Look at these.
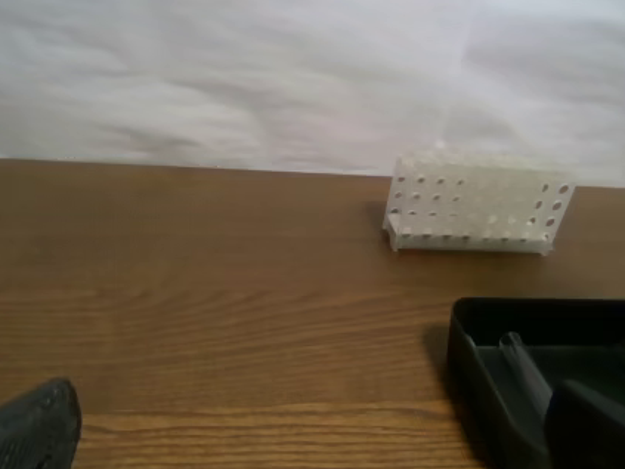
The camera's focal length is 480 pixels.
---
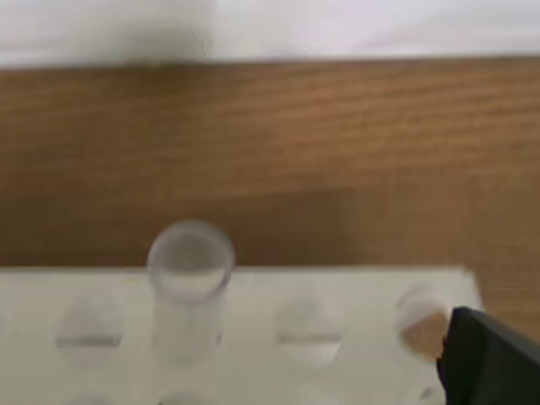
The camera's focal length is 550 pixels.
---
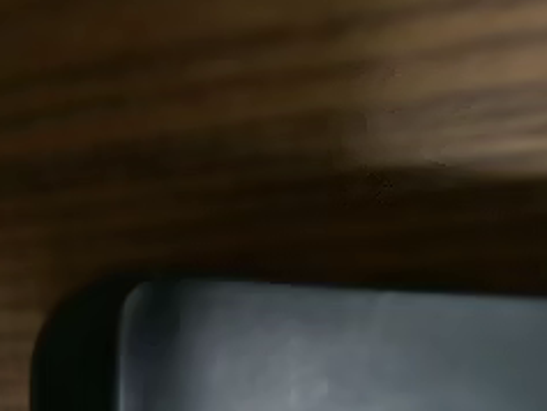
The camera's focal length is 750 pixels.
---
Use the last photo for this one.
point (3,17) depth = 0.179 meters
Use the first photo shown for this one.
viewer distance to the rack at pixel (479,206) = 0.488 meters
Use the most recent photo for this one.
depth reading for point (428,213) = 0.189 meters
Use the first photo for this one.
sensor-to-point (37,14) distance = 0.515 meters
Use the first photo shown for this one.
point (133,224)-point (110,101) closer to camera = Point (133,224)
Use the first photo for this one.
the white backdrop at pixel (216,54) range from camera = 0.559 meters
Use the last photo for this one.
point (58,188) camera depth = 0.184 meters
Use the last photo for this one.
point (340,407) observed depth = 0.186 meters
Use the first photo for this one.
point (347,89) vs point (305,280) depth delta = 0.162 meters
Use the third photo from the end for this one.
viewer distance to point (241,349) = 0.355 meters
